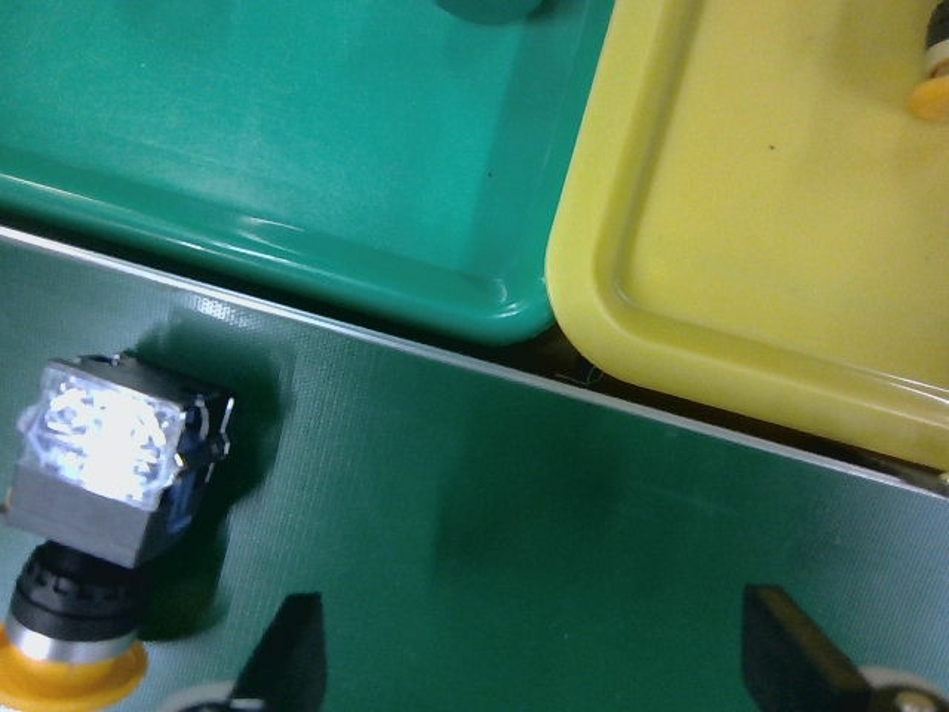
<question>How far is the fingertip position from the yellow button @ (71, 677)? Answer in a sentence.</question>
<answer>I'd put it at 10.5 centimeters.</answer>
